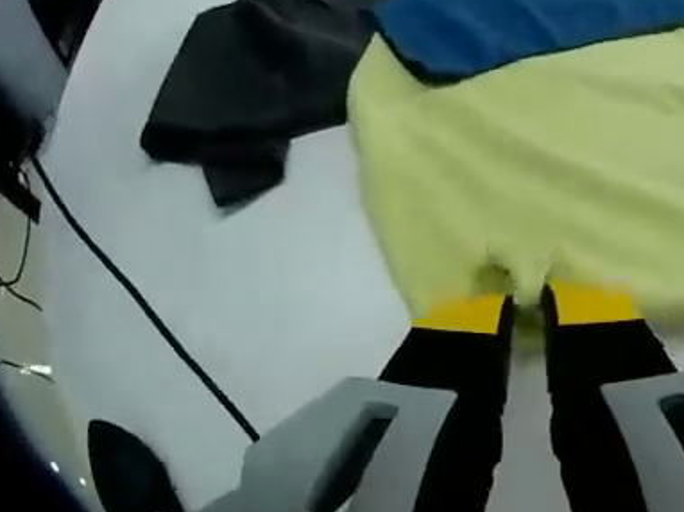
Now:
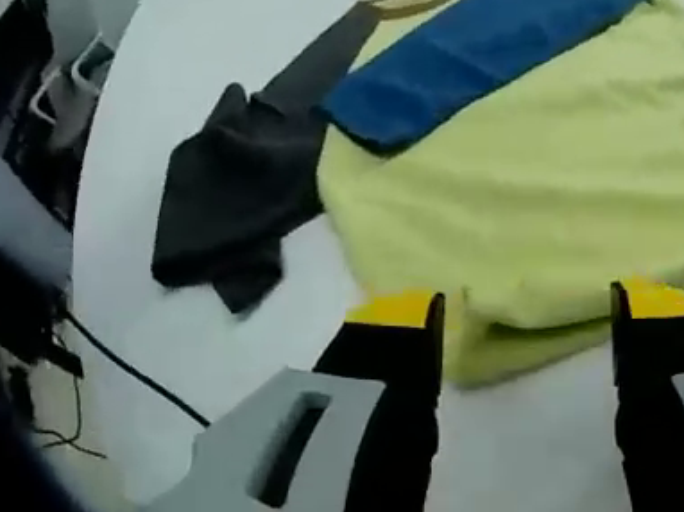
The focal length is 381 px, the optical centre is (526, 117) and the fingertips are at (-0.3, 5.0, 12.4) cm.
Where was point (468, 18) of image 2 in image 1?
out of view
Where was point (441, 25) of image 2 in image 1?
out of view
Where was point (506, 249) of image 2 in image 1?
[528, 219]
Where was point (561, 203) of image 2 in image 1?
[592, 188]
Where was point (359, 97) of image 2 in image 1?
[414, 15]
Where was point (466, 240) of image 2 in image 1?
[490, 197]
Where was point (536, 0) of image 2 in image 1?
out of view
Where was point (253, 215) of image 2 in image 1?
[268, 106]
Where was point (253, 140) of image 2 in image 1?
[290, 26]
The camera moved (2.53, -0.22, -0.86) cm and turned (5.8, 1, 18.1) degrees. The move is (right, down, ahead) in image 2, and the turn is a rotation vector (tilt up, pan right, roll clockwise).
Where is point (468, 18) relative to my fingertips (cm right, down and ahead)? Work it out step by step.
In image 1: out of view, so can't triangulate
Depth ~ 30.8 cm
Right of the camera ~ -4.9 cm
Down from the camera ~ -8.3 cm
Offset = (right, down, depth) - fingertips = (-4.9, -8.3, 30.8) - (-0.3, 5.0, 12.4) = (-4.6, -13.3, 18.4) cm
Between the fingers? no
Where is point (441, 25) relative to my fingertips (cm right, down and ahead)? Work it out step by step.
In image 1: out of view, so can't triangulate
Depth ~ 30.1 cm
Right of the camera ~ -7.0 cm
Down from the camera ~ -7.6 cm
Offset = (right, down, depth) - fingertips = (-7.0, -7.6, 30.1) - (-0.3, 5.0, 12.4) = (-6.7, -12.6, 17.7) cm
Between the fingers? no
